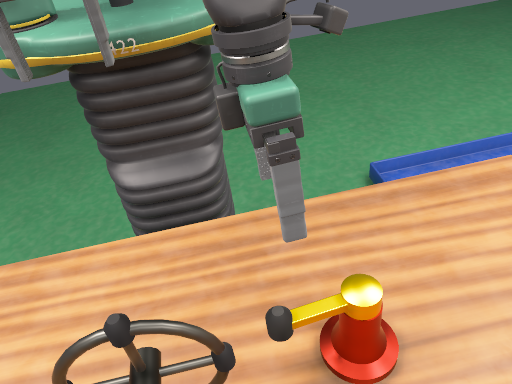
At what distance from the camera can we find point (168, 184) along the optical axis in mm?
996

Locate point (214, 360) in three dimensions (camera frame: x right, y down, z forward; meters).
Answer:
(-0.051, 0.209, 0.508)

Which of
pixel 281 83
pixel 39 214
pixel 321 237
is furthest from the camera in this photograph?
pixel 39 214

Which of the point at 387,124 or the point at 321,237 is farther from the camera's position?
the point at 387,124

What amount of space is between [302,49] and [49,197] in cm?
273.3

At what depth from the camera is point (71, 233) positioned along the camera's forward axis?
89.82 inches

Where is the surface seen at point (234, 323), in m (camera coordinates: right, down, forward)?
(-0.037, 0.228, 0.711)

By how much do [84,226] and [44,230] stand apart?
0.236 metres

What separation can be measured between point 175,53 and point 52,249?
171.3cm

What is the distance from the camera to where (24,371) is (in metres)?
0.687

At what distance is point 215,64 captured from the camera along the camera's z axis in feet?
13.271

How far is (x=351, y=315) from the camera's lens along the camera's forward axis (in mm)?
560

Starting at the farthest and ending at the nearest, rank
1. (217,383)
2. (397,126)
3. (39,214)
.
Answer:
(397,126) → (39,214) → (217,383)

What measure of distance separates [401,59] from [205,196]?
3.145m

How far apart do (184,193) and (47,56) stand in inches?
16.30

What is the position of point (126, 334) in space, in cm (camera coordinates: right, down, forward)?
(-14.0, 15.5, 44.4)

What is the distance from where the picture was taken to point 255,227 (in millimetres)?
895

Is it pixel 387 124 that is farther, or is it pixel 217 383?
pixel 387 124

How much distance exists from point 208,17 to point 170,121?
0.273m

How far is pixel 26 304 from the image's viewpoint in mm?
802

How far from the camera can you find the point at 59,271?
0.862m

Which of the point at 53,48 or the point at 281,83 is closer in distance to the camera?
the point at 281,83

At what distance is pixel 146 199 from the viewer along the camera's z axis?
1.003 metres
